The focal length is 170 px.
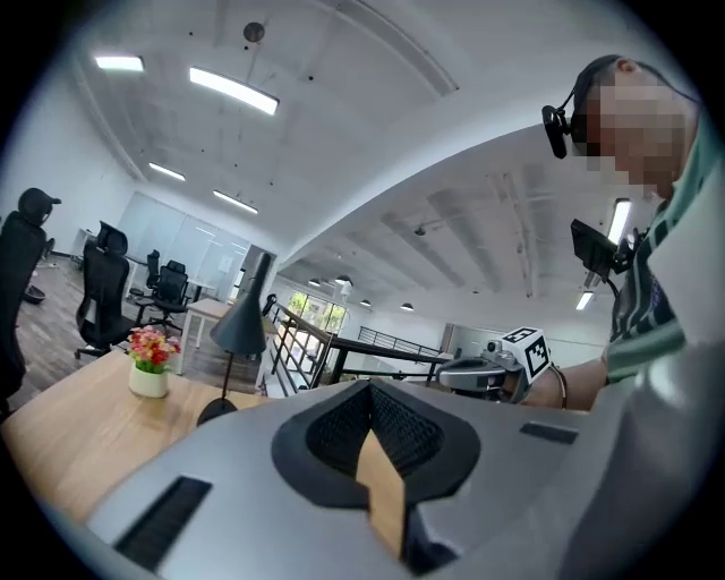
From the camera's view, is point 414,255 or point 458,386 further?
point 414,255

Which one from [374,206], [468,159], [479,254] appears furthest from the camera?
[479,254]

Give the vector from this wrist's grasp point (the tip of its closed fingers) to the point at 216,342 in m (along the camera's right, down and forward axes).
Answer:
(-0.315, 0.052, 0.174)

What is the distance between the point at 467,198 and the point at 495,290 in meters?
3.919

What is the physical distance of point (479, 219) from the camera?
273.0cm

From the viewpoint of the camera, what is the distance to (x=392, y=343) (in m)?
7.241

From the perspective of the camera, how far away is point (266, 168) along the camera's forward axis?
3082 millimetres

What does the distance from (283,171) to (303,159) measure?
0.769 meters

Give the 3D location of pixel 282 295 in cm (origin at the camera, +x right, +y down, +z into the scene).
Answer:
(-361.2, 12.0, 714.3)

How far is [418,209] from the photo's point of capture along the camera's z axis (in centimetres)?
318.6

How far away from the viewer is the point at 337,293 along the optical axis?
26.216ft

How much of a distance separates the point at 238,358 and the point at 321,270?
596.2 centimetres

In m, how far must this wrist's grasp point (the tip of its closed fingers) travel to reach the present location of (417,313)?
7.226

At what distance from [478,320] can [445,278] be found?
6.241 feet

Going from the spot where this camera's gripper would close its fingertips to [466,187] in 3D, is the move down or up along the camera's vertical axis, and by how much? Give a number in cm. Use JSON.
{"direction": "up", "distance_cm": 172.3}

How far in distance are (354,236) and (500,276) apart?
4.558 metres

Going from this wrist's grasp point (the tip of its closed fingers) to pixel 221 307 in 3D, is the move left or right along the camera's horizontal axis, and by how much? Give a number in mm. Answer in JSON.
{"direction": "left", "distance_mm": 1861}

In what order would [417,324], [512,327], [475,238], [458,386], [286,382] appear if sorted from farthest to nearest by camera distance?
[417,324] → [512,327] → [475,238] → [286,382] → [458,386]

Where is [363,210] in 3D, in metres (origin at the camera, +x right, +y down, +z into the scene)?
(-0.012, -0.765, 1.497)

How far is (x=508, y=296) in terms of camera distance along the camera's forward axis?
15.742 ft

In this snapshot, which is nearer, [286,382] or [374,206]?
[374,206]

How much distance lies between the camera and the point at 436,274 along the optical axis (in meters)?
5.810

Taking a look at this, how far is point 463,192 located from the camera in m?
2.337

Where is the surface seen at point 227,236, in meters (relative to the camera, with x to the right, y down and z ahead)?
(-3.939, -1.619, 4.015)

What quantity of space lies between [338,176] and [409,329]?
6069 millimetres

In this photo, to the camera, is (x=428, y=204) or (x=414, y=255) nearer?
(x=428, y=204)

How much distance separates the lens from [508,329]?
4558 millimetres
